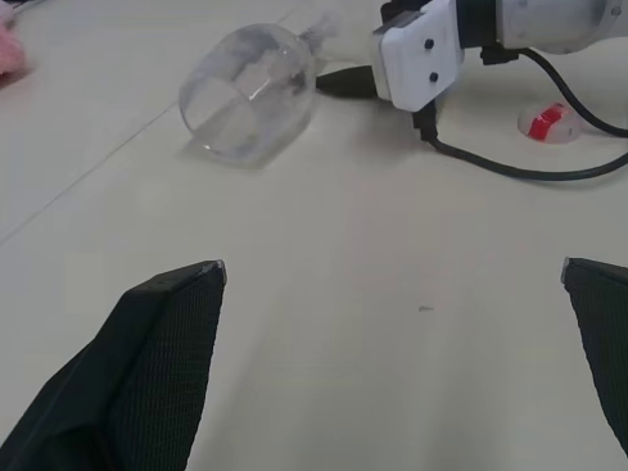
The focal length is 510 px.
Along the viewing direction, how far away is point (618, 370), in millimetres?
Point (618, 370) appears at a camera distance of 80 millimetres.

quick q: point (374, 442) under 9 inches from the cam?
Yes.

